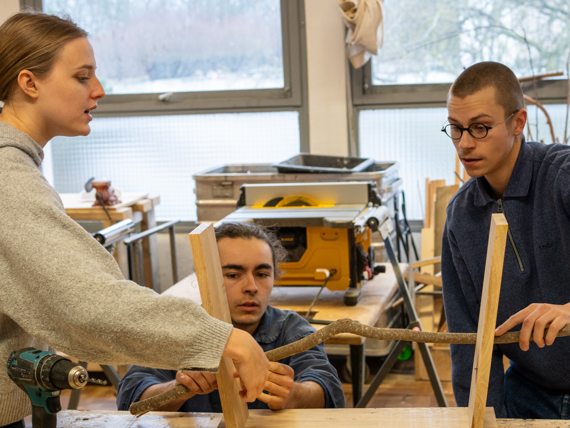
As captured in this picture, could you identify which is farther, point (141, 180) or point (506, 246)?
point (141, 180)

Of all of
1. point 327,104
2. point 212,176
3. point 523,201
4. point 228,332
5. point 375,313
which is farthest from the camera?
point 327,104

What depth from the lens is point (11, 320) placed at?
1.01m

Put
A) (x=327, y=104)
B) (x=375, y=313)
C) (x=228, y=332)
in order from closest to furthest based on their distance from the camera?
(x=228, y=332) → (x=375, y=313) → (x=327, y=104)

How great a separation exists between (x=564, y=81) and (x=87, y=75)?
319 centimetres

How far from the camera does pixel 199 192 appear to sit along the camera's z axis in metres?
3.23

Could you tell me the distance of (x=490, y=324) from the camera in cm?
102

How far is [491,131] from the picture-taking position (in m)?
1.40

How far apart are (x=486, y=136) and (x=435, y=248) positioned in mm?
1964

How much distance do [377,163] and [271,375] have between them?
2326 mm

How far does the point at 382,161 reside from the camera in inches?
153

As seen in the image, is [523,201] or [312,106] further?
[312,106]

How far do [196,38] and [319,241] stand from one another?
7.24 ft

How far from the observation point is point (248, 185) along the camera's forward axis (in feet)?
8.69

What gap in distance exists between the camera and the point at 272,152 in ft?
13.5

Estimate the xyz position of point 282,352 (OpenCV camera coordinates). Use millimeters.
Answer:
(-5, 227, 1092)

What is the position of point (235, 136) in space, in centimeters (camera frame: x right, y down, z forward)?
(-31, -49, 416)

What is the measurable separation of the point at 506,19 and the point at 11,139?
10.8 ft

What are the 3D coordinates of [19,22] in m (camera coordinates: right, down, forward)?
(-0.44, -0.32, 1.08)

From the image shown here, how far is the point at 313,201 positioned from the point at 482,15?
71.8 inches

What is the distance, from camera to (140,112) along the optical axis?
13.8 feet

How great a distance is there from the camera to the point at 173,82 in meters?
4.19

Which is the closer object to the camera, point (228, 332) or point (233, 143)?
point (228, 332)
